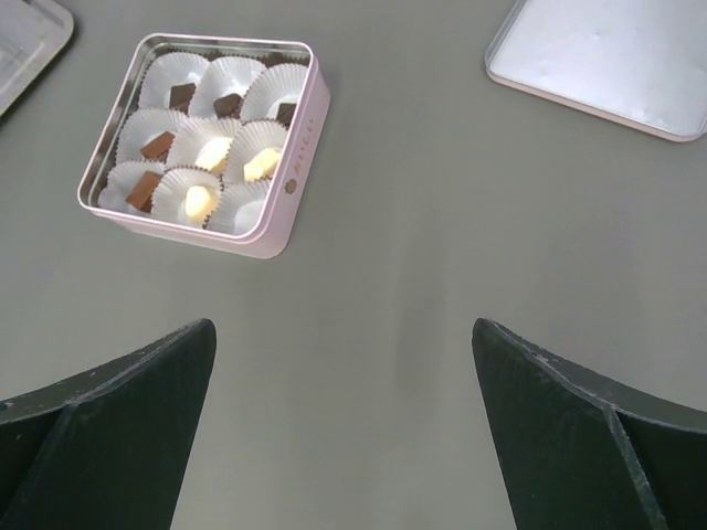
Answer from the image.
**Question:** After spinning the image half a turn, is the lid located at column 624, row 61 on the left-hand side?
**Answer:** yes

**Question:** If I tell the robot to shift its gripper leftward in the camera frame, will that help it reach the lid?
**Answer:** no

